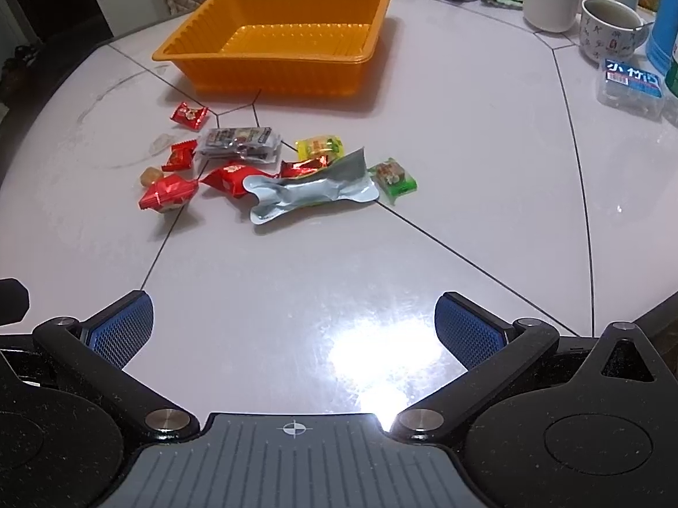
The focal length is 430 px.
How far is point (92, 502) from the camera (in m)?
0.038
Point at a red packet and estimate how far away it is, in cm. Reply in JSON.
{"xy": [190, 116], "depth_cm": 50.0}
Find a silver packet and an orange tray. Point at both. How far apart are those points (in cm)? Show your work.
Silver packet: pixel (347, 181), depth ≈ 39.3 cm
Orange tray: pixel (283, 35), depth ≈ 61.0 cm
Difference in the image plane ≈ 22.9 cm
Depth difference = 61.0 - 39.3 = 21.7 cm
Straight-line distance = sqrt(difference in the image plane^2 + depth difference^2) = sqrt(22.9^2 + 21.7^2) = 31.5 cm
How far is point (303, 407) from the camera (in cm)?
28.3
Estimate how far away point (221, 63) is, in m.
0.502
